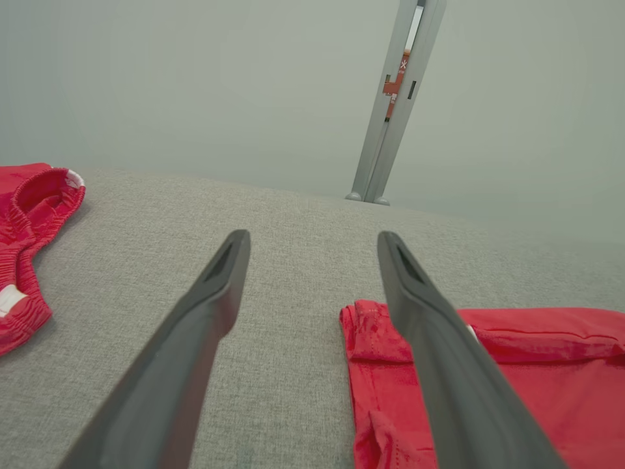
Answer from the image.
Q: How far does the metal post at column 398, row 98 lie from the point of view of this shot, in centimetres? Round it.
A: ~64 centimetres
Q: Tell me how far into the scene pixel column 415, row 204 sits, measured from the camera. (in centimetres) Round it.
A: ~78 centimetres
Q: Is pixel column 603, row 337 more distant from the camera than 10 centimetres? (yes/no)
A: yes
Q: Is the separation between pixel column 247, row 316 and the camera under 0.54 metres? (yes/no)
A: yes
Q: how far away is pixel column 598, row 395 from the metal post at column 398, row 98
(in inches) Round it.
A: ~23 inches
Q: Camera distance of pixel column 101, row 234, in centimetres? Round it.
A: ~28 centimetres
